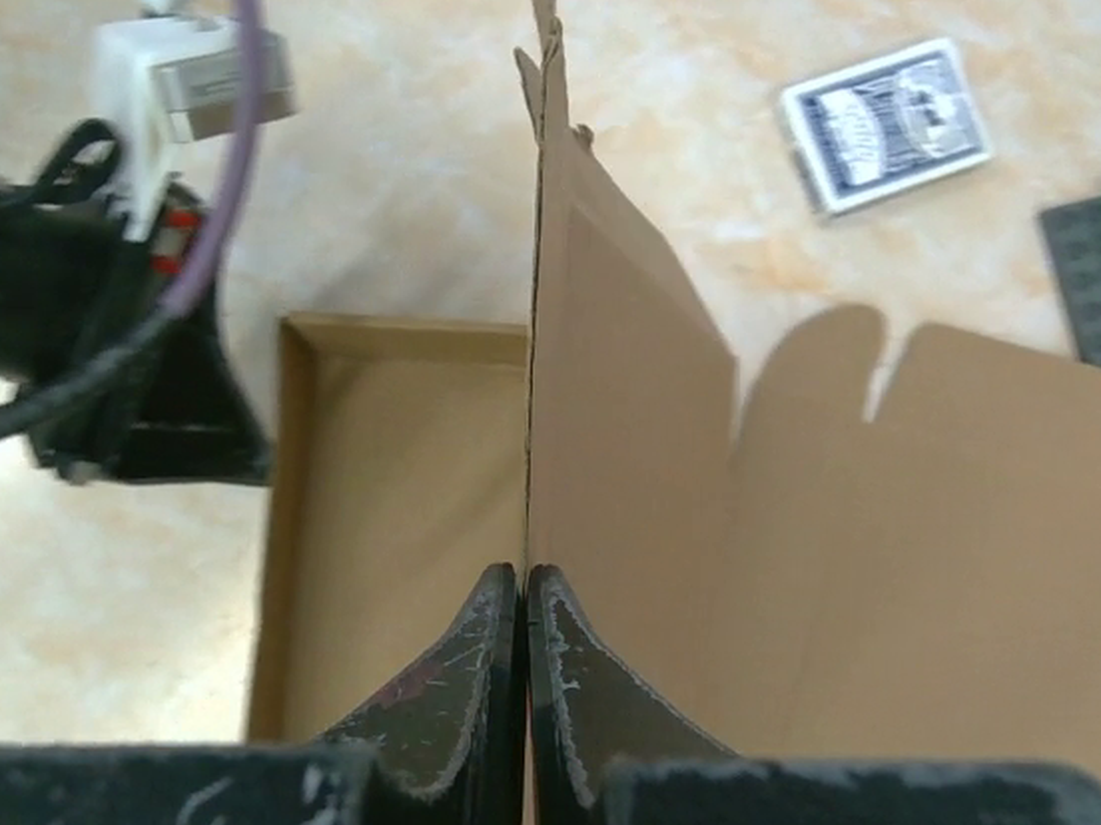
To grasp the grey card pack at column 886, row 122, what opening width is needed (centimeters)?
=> About 6.5 cm.
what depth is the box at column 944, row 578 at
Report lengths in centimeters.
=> I'd say 41.9 cm.
